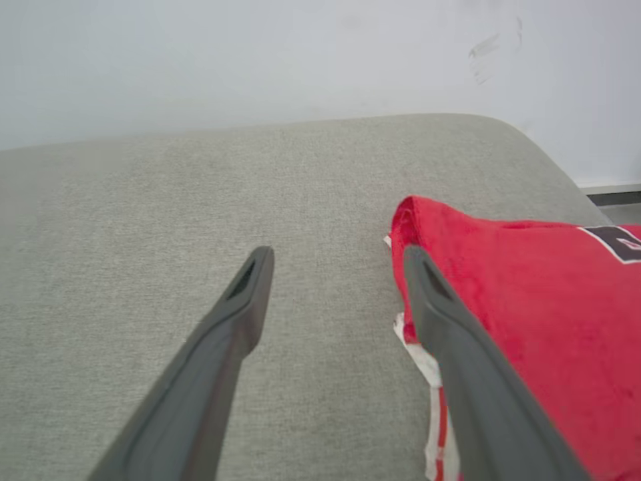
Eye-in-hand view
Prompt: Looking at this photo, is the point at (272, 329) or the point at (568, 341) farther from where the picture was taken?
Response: The point at (272, 329)

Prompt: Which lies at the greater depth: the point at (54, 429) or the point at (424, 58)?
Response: The point at (424, 58)

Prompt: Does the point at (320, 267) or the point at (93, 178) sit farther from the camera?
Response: The point at (93, 178)

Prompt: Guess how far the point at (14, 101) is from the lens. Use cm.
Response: 52.2cm

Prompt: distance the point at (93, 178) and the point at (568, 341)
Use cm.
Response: 39.7cm

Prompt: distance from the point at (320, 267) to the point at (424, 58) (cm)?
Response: 44.4cm

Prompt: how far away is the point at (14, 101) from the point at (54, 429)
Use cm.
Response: 60.1cm

